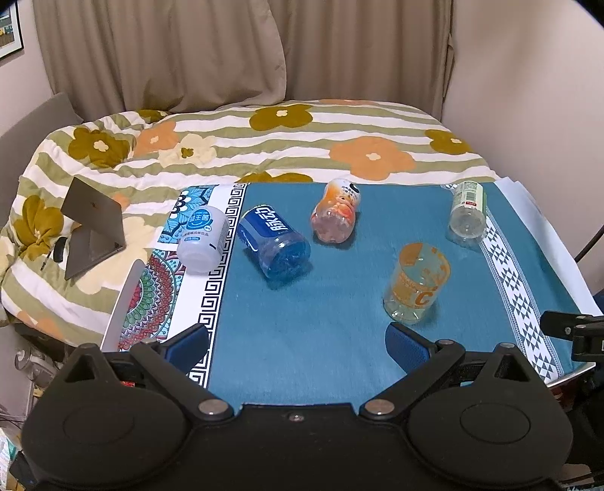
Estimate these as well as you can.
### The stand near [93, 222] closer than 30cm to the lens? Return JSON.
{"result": false}

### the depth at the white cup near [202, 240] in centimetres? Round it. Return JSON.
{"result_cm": 34}

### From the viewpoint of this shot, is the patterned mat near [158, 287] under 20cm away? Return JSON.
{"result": false}

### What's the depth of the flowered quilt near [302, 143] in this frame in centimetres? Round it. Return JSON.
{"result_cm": 94}

